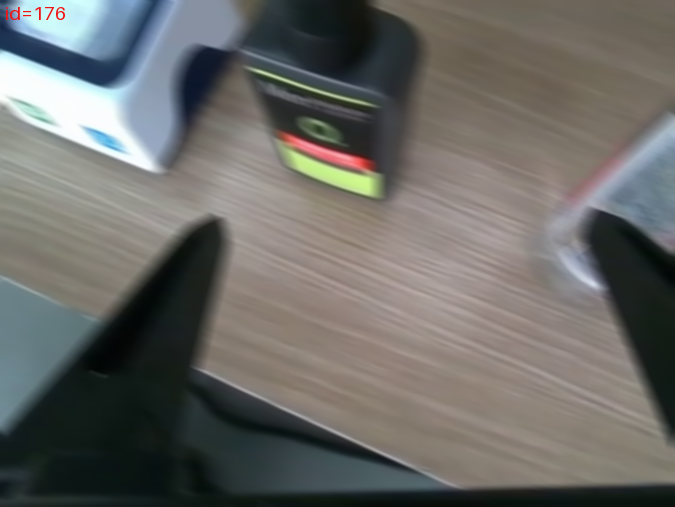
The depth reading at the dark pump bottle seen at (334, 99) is 16.8cm.
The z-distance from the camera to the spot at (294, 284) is 24.4cm.
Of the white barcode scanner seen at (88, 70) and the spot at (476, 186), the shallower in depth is the white barcode scanner seen at (88, 70).
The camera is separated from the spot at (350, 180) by 23.4cm.
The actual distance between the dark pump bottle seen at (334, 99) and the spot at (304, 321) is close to 11.6cm.
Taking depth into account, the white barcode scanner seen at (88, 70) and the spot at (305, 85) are 11.7cm apart.
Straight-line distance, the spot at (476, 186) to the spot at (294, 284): 11.4cm.
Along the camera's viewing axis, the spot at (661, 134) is 12.2cm out.
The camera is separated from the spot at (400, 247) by 24.6cm.
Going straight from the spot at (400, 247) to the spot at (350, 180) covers 4.4cm.
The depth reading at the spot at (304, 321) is 23.8cm.
